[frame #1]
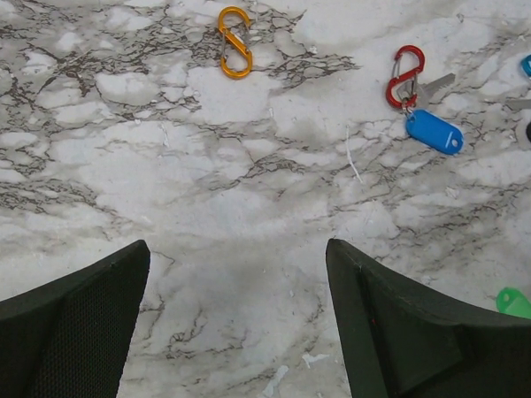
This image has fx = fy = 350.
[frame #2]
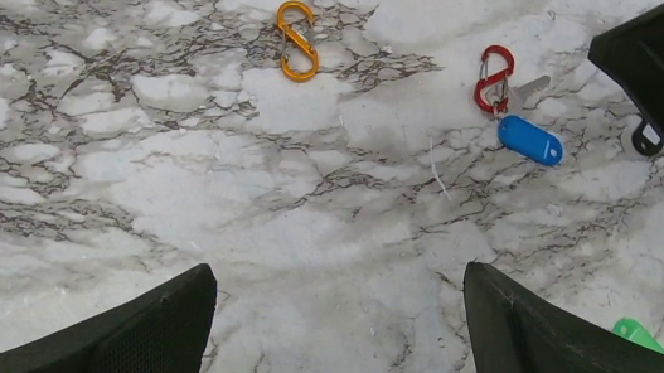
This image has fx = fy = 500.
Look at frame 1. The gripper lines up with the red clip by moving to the right.
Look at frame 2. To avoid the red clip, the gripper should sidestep left.
